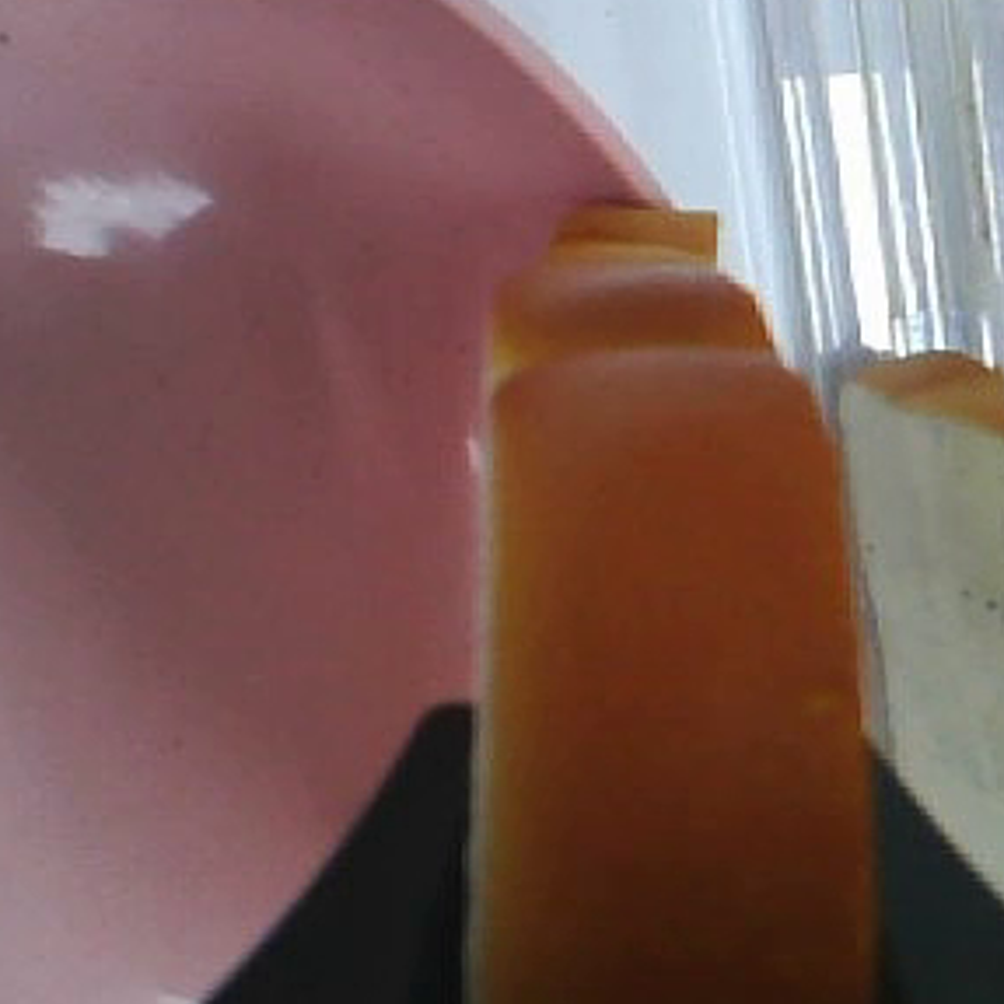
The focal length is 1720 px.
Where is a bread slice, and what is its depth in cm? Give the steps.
Pixel: (669, 1002)
Edges: (477, 768), (868, 781)
Apparent span = √((868 - 477)² + (781 - 768)²) = 391 px
Real span ≈ 1.8 cm
Depth = focal length × real span / apparent span = 1720 × 1.8 / 391 = 7.9 cm
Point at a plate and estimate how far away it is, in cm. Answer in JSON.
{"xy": [22, 204], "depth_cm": 17.9}
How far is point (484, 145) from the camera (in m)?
0.20
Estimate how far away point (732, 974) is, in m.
0.08
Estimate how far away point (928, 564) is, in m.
0.25
